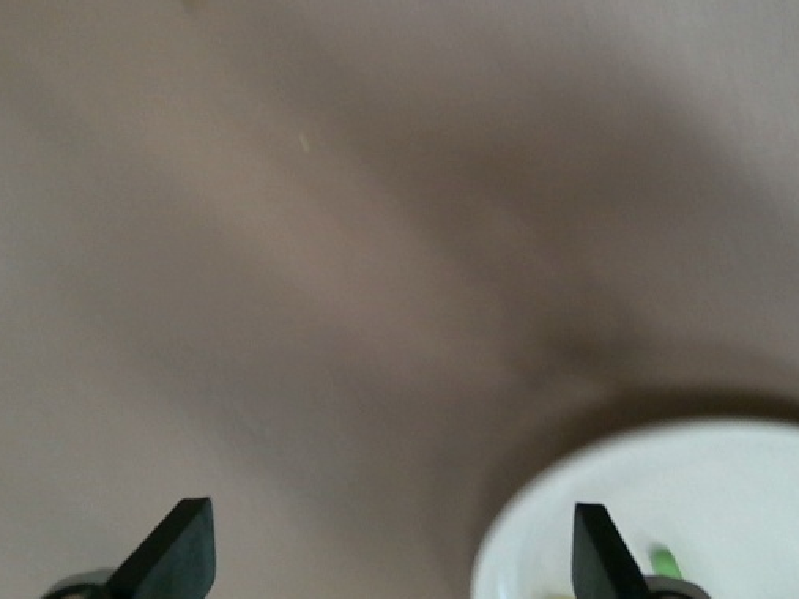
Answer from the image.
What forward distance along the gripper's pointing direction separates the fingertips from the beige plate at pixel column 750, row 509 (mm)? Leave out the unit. 62
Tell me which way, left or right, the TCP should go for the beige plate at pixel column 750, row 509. right
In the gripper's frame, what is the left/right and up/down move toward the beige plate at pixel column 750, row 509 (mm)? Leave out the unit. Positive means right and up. [130, -30]
